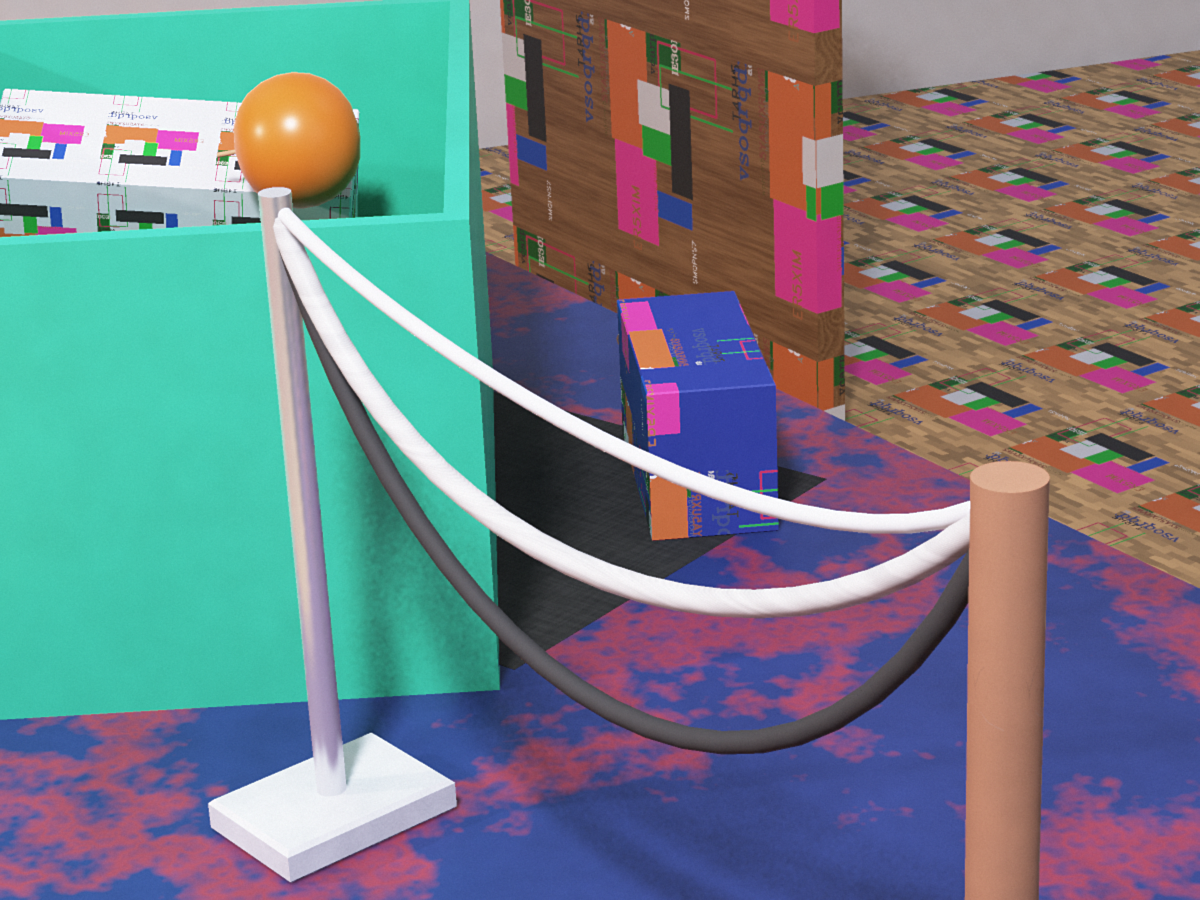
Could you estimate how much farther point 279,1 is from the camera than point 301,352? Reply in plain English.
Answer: From the viewpoint, point 279,1 is farther than point 301,352 by approximately 3.42 m.
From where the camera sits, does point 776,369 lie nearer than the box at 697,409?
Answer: no
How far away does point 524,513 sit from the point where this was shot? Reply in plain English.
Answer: In camera coordinates, point 524,513 has a depth of 1.35 m.
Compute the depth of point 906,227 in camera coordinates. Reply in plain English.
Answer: From where the picture was taken, point 906,227 is about 4.13 m away.
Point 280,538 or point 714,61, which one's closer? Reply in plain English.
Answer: Between point 714,61 and point 280,538, the lens is nearest to point 280,538.
